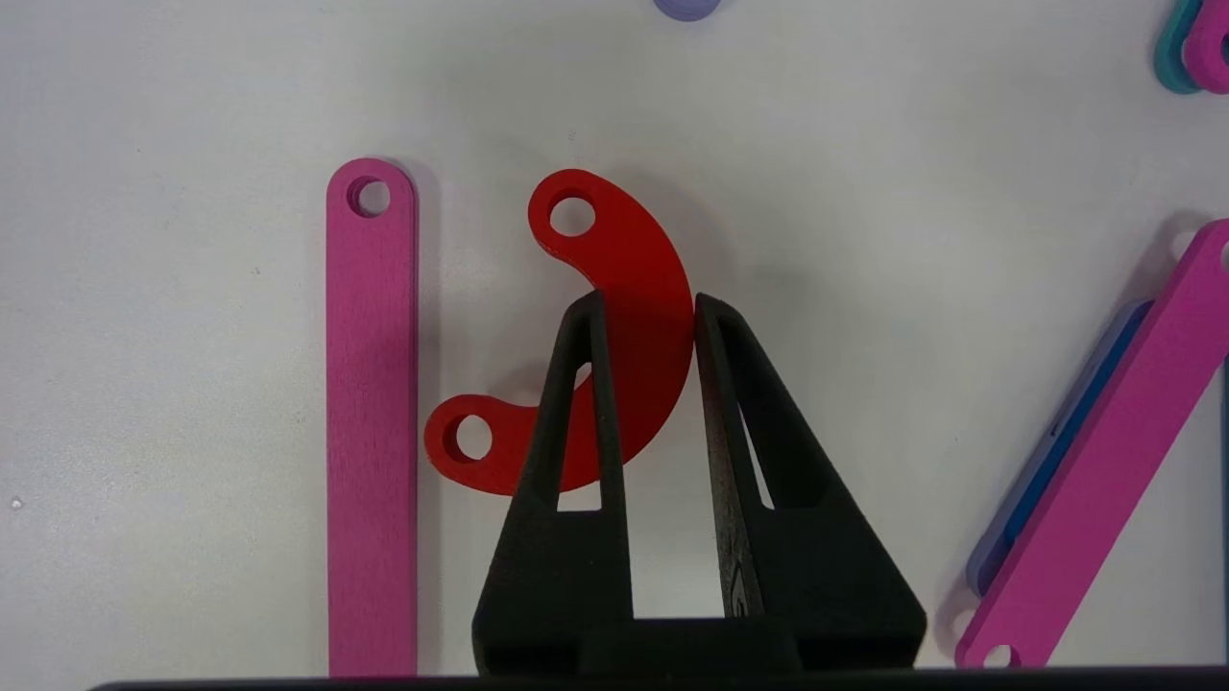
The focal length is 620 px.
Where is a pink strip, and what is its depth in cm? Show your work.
Position in the image: (369, 241)
Edges: (327, 417), (416, 417)
Size in pixels = 416 - 327 = 89 px
Physical size ≈ 1.9 cm
Distance = focal length * physical size / size in pixels = 620 * 1.9 / 89 = 13.2 cm
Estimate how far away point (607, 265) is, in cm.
12.3
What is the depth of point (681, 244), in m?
0.145
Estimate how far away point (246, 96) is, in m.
0.135
